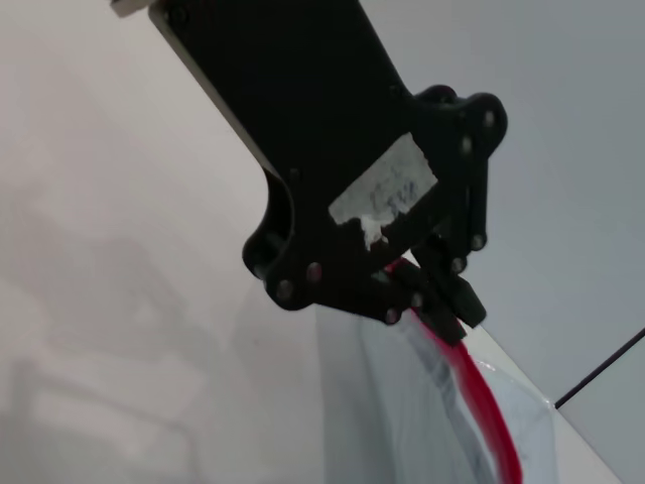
depth order point (365, 379) vs point (597, 451) - farther: Point (597, 451)
point (397, 371) camera distance: 399 millimetres
point (313, 321) ↔ point (561, 467) distance: 195 millimetres
